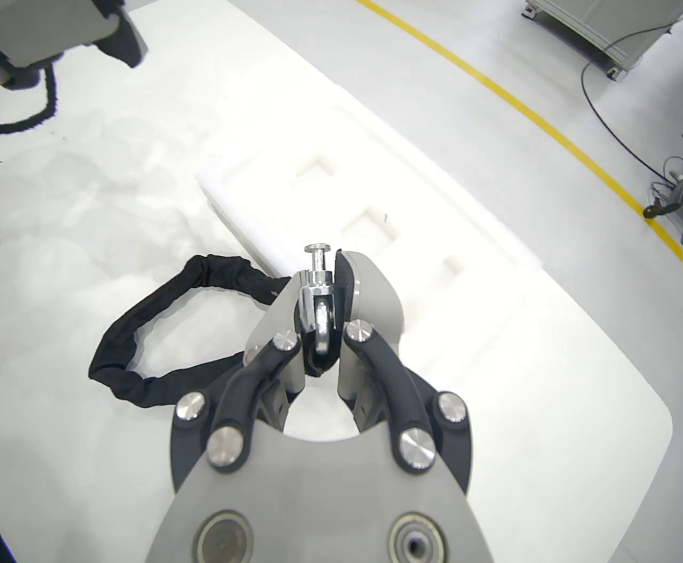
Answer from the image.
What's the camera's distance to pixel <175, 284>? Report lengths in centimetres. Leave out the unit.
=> 24.0
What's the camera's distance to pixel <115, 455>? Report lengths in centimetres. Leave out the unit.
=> 21.0
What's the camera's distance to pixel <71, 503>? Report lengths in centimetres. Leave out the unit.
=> 19.3
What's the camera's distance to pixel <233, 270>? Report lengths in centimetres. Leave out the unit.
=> 24.9
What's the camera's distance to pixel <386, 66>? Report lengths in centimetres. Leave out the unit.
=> 136.4
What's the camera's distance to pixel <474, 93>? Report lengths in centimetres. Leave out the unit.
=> 137.4
